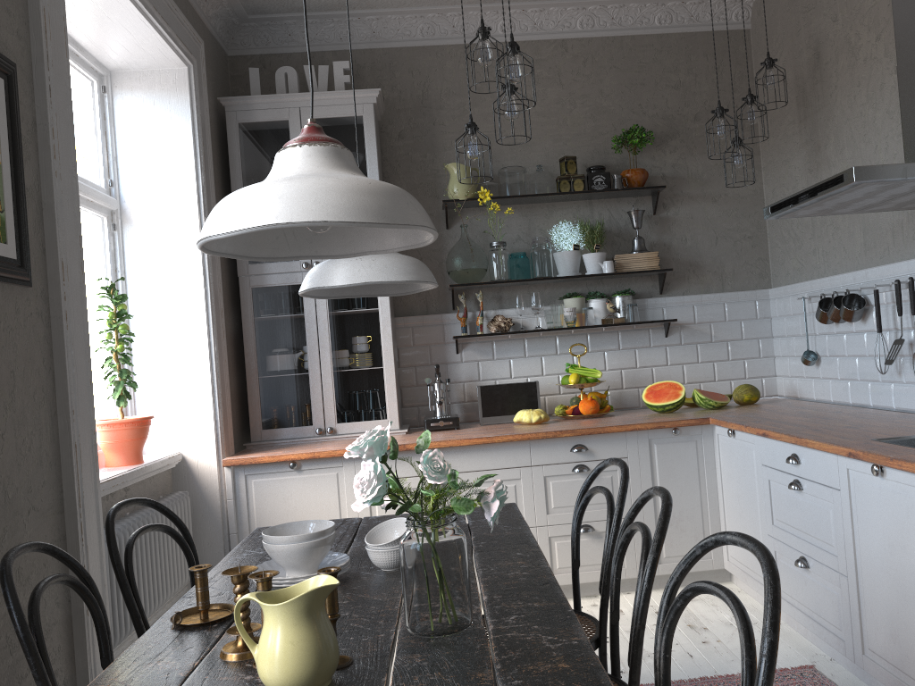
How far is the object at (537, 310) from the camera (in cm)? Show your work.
Edges: (535, 291), (538, 329)
Real size ≈ 22.3 cm
Size in the image = sqrt((538 - 535)^2 + (329 - 291)^2) = 38 px
Focal length ≈ 790 px
Depth = focal length * real size / size in the image = 790 * 22.3 / 38 = 463.6 cm
